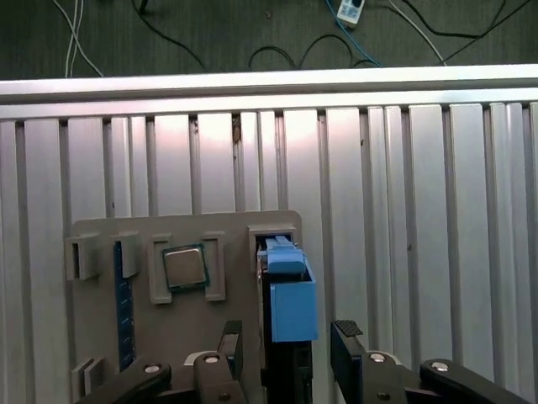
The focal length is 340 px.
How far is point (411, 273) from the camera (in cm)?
31.7
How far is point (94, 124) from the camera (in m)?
0.31
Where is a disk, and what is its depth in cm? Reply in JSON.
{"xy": [292, 299], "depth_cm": 15.0}
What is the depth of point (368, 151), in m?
0.32
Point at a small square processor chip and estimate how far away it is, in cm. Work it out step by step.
Location: (185, 268)
Opposite edges: (182, 247), (189, 288)
Size in pixels = sqrt((189 - 182)^2 + (288 - 247)^2) = 42 px
True size ≈ 3.6 cm
Depth = focal length * true size / size in pixels = 340 * 3.6 / 42 = 29.1 cm
